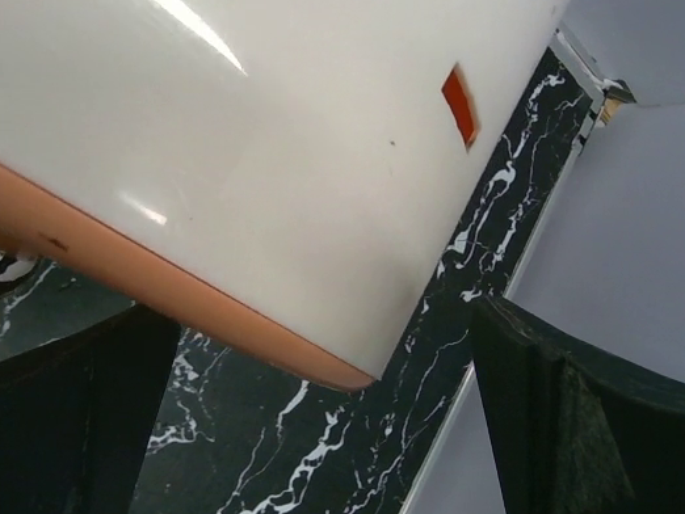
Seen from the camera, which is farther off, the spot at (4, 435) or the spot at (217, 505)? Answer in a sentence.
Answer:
Of the spot at (4, 435) and the spot at (217, 505), the more remote from the camera is the spot at (217, 505).
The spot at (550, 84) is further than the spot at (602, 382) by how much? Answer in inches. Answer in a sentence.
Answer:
Along the optical axis, the spot at (550, 84) lies beyond the spot at (602, 382) by 14.9 inches.
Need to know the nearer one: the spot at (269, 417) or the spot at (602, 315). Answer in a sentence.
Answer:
Between the spot at (269, 417) and the spot at (602, 315), the one more in the foreground is the spot at (269, 417).
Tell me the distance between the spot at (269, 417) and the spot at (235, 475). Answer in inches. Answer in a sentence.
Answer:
The spot at (269, 417) and the spot at (235, 475) sit about 1.8 inches from each other.
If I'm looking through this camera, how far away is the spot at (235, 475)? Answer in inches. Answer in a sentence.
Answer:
The picture puts the spot at (235, 475) at a depth of 14.2 inches.
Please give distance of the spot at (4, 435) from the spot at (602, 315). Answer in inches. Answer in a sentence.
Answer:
The distance of the spot at (4, 435) from the spot at (602, 315) is about 18.3 inches.
